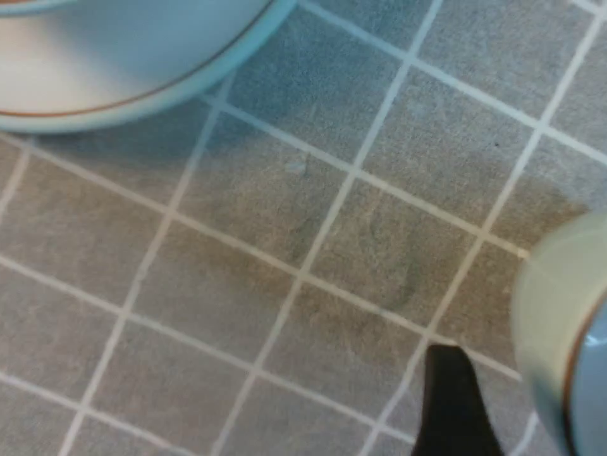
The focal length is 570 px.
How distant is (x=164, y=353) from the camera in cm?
20.4

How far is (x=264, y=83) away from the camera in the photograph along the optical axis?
185mm

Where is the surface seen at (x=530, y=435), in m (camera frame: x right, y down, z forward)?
(0.082, 0.075, 0.201)

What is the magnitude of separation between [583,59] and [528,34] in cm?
2.0

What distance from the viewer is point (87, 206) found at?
0.20 meters

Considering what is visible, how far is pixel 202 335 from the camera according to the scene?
202 millimetres

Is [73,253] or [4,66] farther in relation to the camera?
[73,253]

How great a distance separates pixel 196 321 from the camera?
0.658ft

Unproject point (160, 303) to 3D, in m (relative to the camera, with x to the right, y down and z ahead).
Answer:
(-0.048, 0.026, 0.200)

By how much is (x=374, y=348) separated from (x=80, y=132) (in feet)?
0.39

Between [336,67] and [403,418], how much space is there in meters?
0.12

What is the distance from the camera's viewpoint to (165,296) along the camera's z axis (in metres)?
0.20

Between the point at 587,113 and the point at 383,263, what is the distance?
82 millimetres

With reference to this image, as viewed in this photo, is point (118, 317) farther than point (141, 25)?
Yes

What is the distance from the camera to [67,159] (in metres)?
0.19

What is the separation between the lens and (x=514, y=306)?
0.19 m

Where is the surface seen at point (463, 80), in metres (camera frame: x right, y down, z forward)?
(0.051, -0.047, 0.181)

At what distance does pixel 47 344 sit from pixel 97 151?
6.9cm

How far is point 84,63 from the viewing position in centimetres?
17.5

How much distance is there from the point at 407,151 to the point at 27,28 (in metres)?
0.12

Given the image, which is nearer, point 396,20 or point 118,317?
point 396,20
